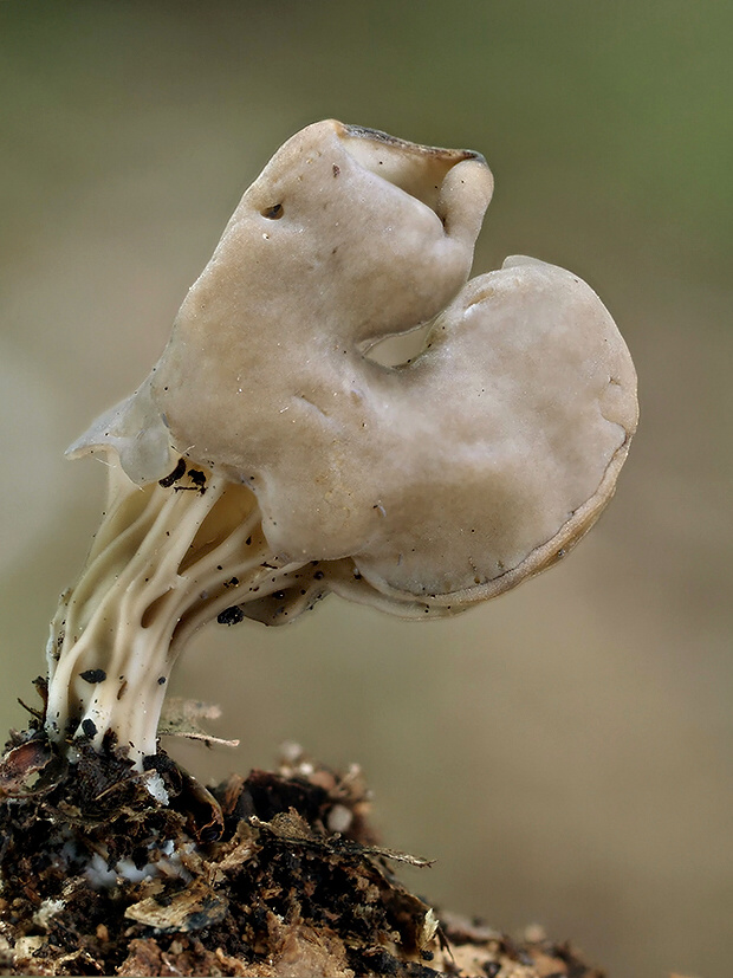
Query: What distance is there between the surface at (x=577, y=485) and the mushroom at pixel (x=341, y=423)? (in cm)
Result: Somewhere around 1.7 cm.
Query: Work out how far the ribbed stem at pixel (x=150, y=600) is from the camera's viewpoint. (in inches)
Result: Approximately 3.4 in.
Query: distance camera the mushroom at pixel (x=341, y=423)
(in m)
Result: It's 0.080 m away.
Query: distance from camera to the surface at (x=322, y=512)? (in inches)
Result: Maybe 3.2 in.
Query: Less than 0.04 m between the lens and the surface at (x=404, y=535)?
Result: no
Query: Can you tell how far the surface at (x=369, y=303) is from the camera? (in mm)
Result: I'd say 80 mm.
